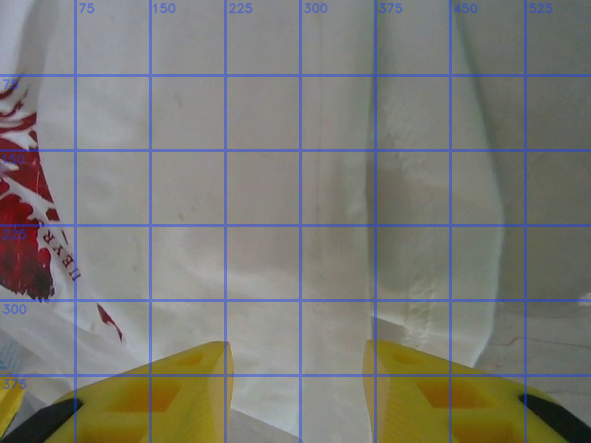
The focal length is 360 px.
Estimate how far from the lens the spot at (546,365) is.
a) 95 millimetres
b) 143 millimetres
a)
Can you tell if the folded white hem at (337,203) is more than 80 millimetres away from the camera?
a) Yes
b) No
a)
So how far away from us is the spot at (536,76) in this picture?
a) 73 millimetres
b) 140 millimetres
a)
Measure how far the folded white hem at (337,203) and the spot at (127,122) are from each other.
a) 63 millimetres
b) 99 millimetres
b)
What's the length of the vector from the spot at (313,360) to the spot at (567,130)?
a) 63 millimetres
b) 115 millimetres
b)
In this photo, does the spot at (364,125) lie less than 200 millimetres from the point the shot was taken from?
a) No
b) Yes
b)
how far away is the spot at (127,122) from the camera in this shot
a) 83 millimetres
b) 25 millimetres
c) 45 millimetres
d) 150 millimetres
d)
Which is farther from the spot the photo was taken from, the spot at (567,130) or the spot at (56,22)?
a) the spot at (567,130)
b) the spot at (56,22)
b)
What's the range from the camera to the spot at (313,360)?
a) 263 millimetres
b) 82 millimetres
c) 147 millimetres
c)
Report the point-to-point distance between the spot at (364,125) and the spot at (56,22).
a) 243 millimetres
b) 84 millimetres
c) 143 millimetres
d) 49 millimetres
c)
